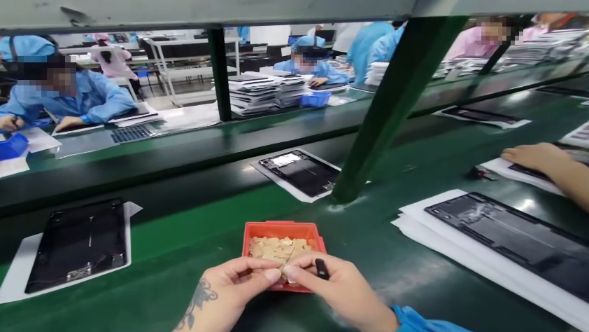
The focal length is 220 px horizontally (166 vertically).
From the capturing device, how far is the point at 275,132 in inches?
46.78

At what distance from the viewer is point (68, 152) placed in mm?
676

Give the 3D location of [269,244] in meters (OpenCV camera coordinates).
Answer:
(-0.047, 0.193, 0.401)

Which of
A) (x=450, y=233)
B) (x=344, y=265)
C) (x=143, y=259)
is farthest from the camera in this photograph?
(x=450, y=233)

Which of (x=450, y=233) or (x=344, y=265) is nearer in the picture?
(x=344, y=265)

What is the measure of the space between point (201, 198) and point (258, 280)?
36.0 centimetres

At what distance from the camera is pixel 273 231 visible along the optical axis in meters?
0.396

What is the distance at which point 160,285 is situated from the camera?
303 millimetres

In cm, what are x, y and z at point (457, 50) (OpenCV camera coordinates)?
(123.2, -118.7, 221.6)

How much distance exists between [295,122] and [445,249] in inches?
38.13

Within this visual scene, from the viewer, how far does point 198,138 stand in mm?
969

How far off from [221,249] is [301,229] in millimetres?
159

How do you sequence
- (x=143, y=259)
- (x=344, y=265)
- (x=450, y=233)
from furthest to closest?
(x=450, y=233)
(x=143, y=259)
(x=344, y=265)

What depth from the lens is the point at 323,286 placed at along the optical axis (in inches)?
9.25

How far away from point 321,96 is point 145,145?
91.6cm

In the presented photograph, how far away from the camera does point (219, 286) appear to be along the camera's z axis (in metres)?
0.196

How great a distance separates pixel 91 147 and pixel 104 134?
13.4cm

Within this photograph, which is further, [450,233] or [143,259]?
[450,233]

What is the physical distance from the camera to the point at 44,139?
0.746 m

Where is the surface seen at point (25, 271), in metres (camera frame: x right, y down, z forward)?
(-0.478, 0.248, 0.279)

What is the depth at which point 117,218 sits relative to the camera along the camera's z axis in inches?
16.63

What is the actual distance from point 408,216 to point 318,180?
0.739ft
